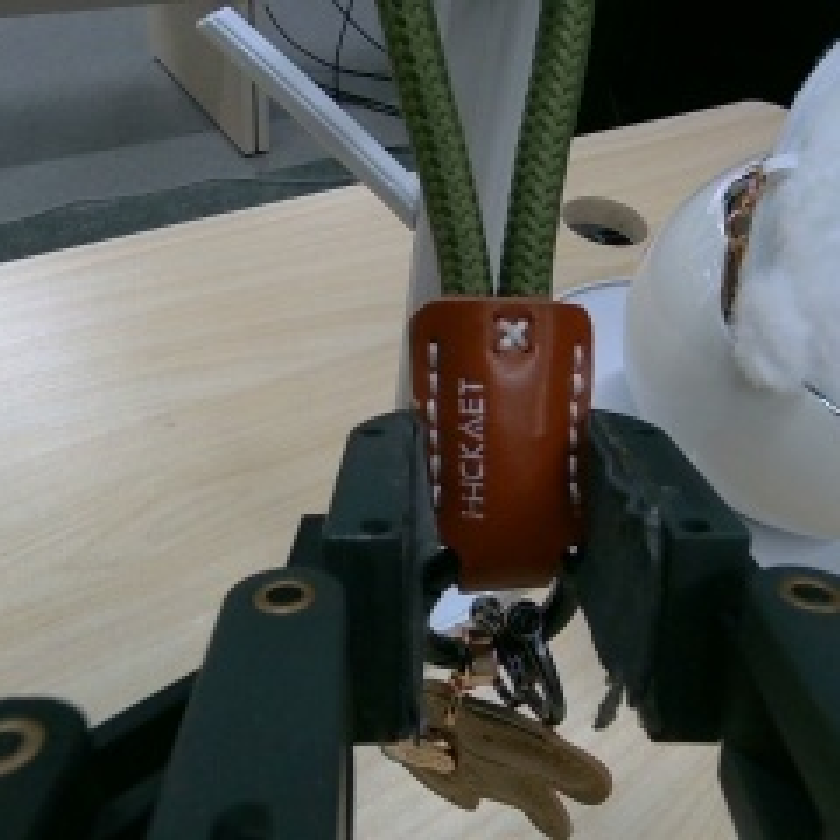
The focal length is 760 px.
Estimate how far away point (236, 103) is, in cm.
151.7
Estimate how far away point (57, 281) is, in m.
0.33
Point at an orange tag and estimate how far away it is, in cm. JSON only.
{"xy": [498, 348], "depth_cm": 8.9}
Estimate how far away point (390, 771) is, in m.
0.21
